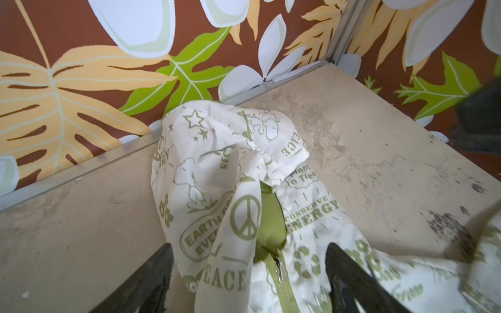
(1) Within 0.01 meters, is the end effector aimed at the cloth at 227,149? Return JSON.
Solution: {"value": false}
